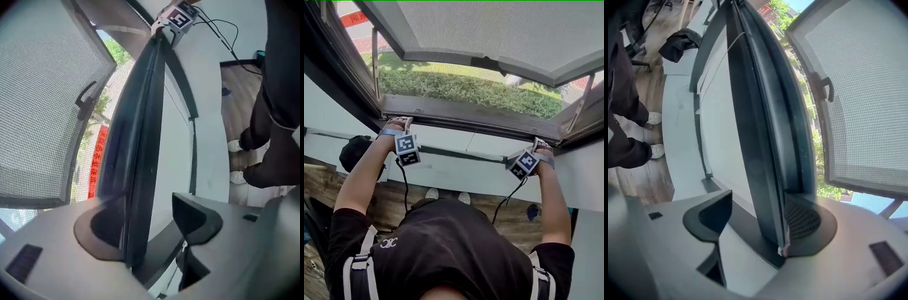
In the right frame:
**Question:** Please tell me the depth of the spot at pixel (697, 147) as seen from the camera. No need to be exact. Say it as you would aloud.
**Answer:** Seventy centimetres.

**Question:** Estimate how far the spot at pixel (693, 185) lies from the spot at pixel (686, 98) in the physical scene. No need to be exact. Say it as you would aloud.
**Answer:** Eighty-one centimetres.

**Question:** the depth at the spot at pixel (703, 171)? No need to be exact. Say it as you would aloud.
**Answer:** Seventy-two centimetres.

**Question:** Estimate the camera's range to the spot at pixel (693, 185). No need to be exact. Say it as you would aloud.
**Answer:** Sixty-six centimetres.

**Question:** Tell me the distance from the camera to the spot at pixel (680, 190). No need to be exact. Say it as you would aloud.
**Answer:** Fifty-eight centimetres.

